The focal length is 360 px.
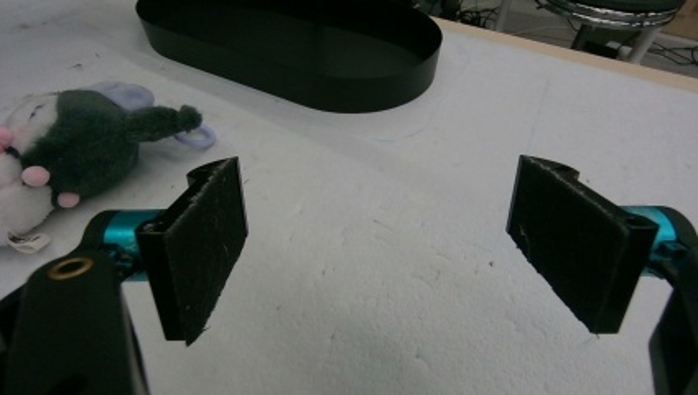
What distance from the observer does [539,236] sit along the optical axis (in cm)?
9.4

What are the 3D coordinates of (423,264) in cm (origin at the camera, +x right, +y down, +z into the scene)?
(3.9, 3.4, 18.4)

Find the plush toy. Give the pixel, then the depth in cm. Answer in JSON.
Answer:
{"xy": [73, 157], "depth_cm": 18.1}

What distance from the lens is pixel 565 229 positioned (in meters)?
0.084

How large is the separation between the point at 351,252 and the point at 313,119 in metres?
0.120

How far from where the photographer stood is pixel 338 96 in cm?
26.1

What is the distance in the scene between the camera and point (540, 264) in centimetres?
9.3

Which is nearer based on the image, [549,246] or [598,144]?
[549,246]

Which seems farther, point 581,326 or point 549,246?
point 581,326

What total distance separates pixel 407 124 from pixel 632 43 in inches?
78.91

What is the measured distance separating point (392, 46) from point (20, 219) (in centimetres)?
30.7

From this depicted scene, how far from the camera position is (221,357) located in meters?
0.152

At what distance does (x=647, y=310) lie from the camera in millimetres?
168

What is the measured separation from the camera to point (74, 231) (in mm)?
194

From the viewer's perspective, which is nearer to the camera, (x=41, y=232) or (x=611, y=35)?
(x=41, y=232)

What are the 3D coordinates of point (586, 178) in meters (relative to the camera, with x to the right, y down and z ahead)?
(0.153, -0.012, 0.228)

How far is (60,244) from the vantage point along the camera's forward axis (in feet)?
0.617

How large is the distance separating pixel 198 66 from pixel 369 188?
20.0 cm
